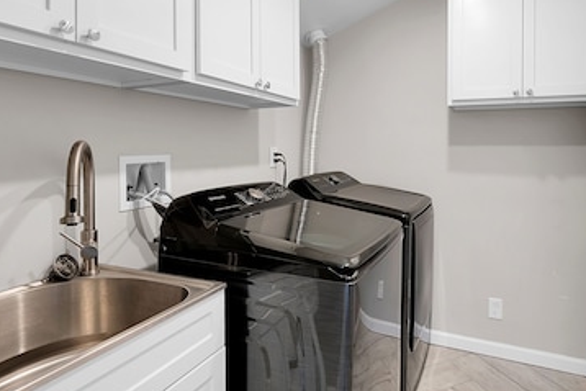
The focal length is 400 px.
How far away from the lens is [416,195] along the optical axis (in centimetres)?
247

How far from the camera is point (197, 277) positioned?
1.46m

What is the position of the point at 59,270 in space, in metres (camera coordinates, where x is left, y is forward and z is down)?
(0.68, 1.34, 0.22)

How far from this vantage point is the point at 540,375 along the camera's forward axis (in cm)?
228

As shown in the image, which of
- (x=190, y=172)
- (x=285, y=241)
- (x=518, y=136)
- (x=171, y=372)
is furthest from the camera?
(x=518, y=136)

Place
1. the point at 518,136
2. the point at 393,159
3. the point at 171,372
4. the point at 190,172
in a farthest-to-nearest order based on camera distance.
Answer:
1. the point at 393,159
2. the point at 518,136
3. the point at 190,172
4. the point at 171,372

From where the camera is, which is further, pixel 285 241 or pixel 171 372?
pixel 285 241

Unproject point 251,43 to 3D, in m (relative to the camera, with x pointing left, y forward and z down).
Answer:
(0.16, 1.68, -0.65)

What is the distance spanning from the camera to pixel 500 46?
208 cm

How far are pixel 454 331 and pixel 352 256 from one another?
188 cm

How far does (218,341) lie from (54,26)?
3.10 ft

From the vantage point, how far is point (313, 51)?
279cm

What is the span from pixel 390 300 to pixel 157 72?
1.17 m

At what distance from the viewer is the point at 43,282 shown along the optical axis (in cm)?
134

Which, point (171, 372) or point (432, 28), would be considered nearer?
point (171, 372)

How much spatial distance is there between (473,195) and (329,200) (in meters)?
1.06

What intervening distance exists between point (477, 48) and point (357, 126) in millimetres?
983

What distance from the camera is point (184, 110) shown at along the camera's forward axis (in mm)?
1876

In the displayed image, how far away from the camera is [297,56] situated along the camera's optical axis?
2.06 metres

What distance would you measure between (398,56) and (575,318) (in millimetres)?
2023

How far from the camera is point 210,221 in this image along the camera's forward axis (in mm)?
1478

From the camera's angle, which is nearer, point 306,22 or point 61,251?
point 61,251

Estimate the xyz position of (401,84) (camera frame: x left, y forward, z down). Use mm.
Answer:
(-782, 2665, -786)
